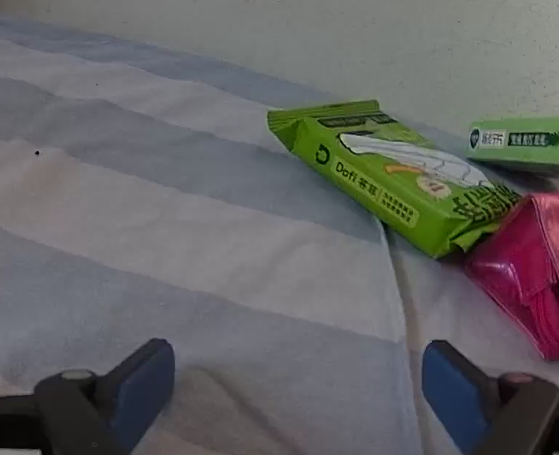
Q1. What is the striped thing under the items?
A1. A cloth, perhaps a bed sheet

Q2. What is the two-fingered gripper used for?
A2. Grasping and picking up objects

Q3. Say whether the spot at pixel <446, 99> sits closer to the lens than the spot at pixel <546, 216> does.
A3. No

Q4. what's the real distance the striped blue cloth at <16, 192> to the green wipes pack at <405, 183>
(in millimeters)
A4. Approx. 160 millimeters

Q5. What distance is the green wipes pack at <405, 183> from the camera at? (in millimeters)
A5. Approx. 226 millimeters

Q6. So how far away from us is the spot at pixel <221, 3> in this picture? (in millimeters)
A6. Approx. 342 millimeters

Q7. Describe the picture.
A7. A robot gripper is over a blue-grey and white striped cloth, with a green packet, a shiny pink item and another green package on the right near a pale wall.

